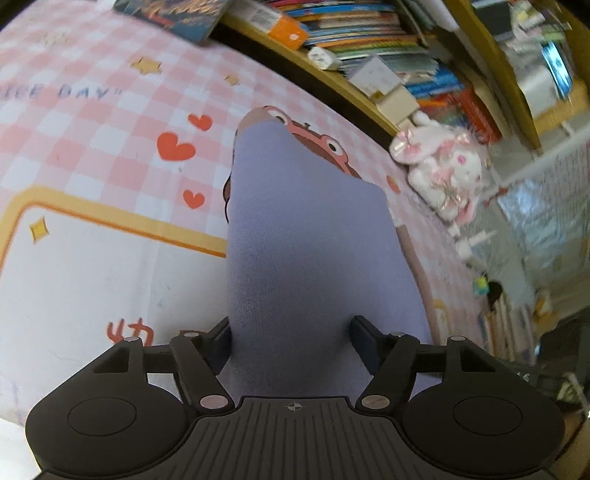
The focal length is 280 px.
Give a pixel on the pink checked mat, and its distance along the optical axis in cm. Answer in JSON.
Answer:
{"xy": [92, 122], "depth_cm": 14.9}

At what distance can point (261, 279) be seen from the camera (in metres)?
0.123

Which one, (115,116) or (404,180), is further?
(404,180)

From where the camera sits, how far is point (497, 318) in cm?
45.1

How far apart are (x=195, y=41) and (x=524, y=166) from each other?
0.770m

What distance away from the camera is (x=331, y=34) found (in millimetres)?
371

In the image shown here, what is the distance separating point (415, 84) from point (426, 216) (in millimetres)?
281

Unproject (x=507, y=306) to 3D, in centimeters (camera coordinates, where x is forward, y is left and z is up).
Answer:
(45.5, -45.3, -10.9)

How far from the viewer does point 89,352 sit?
0.343 feet

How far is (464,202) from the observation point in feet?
1.622

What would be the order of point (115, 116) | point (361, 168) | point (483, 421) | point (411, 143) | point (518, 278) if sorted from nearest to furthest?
point (483, 421)
point (115, 116)
point (361, 168)
point (411, 143)
point (518, 278)

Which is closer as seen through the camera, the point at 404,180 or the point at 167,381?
the point at 167,381

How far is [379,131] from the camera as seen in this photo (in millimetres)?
490

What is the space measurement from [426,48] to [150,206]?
0.560 meters

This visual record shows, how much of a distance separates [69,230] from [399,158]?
1.662 feet

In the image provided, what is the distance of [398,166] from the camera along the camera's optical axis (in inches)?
19.81

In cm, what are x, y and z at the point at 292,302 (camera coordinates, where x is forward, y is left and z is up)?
(12.4, 0.2, -2.1)

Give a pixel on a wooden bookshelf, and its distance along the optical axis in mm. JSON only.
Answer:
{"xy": [332, 74], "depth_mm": 408}

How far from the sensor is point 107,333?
115 mm

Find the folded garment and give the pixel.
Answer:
(306, 251)
